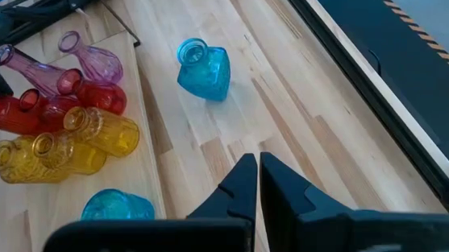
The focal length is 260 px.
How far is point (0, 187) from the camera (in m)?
0.525
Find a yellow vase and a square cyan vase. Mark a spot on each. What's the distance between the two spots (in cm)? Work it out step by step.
Yellow vase: at (103, 130), depth: about 36.5 cm
Square cyan vase: at (204, 75), depth: about 38.7 cm
Difference in the image plane: about 16.0 cm
Depth difference = 38.7 - 36.5 = 2.2 cm
Distance = sqrt(difference in the image plane^2 + depth difference^2) = sqrt(16.0^2 + 2.2^2) = 16.2 cm
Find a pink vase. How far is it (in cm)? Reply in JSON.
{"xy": [100, 63], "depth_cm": 43.8}
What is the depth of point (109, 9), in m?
0.615
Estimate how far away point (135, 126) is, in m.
0.432
